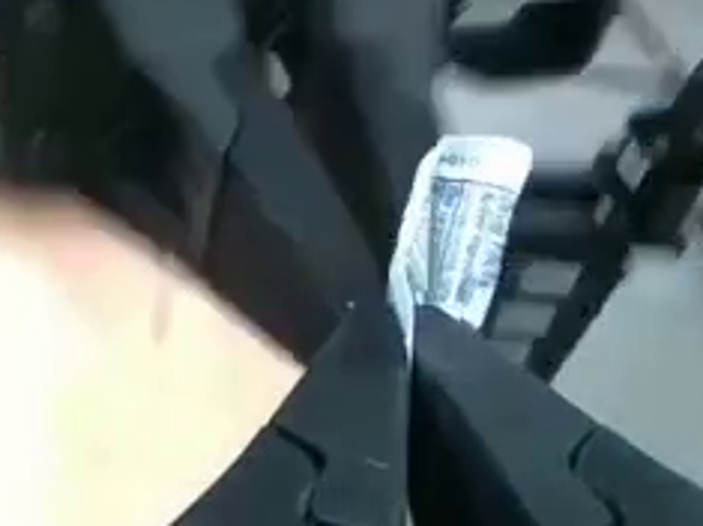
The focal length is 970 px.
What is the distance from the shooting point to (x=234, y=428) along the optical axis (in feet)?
1.69

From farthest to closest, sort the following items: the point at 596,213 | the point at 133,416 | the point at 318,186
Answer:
the point at 596,213, the point at 133,416, the point at 318,186

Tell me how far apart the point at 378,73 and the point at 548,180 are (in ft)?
2.04

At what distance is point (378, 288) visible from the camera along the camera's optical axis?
0.12 meters

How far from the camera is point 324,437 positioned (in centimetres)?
7.4

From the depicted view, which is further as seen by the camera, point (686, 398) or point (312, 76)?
point (686, 398)

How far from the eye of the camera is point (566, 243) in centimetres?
70.5

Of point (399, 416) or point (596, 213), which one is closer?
point (399, 416)

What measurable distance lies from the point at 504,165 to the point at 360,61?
0.03m

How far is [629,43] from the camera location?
9.756 ft

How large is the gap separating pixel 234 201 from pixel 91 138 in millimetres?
37

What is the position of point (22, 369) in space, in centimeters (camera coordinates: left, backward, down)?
(17.0, -49.8, 5.4)

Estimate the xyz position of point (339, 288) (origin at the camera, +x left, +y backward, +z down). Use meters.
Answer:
(0.002, -0.119, 0.003)

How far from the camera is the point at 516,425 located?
0.08m

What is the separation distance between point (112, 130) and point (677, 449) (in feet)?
5.96

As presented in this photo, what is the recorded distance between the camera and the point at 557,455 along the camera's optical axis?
0.07m

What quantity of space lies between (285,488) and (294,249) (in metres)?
0.06

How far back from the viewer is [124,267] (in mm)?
570

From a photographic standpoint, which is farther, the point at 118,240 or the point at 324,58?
the point at 118,240

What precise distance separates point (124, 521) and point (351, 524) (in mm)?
420

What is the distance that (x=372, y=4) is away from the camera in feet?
0.47

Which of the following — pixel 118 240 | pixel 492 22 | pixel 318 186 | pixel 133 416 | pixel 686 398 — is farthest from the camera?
pixel 686 398

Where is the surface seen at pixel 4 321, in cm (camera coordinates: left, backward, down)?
(18.6, -51.4, 3.1)
